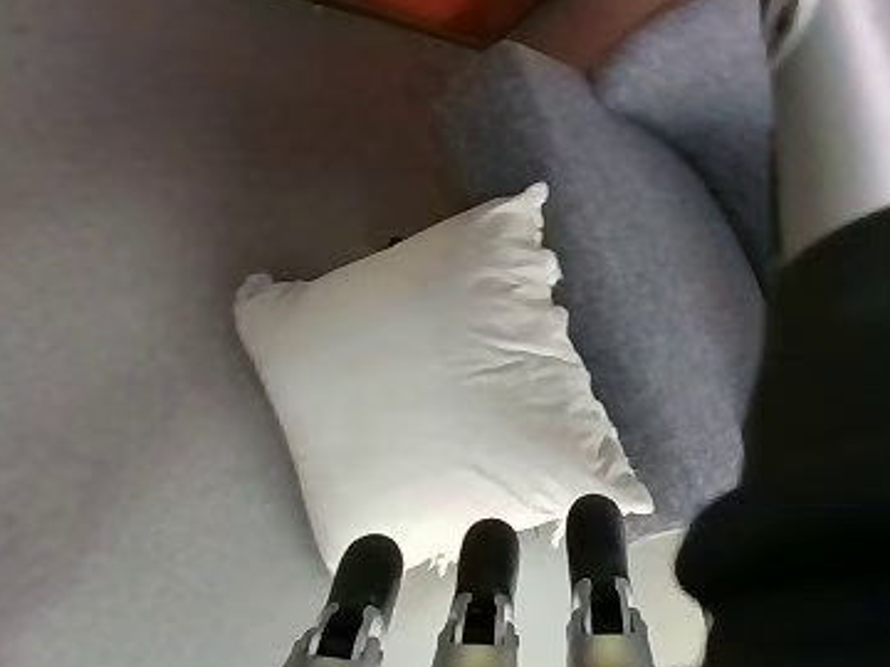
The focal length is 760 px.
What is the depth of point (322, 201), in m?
1.14
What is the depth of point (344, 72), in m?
1.31
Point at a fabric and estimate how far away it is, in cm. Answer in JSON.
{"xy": [658, 290], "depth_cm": 94.3}
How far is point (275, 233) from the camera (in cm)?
104.8
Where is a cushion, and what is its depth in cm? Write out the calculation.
Location: (423, 371)
Edges: (290, 447), (574, 352)
Size in the image = √((574 - 290)² + (447 - 352)²) = 299 px
Actual size ≈ 33.5 cm
Depth = focal length × actual size / size in the image = 760 × 33.5 / 299 = 85.2 cm
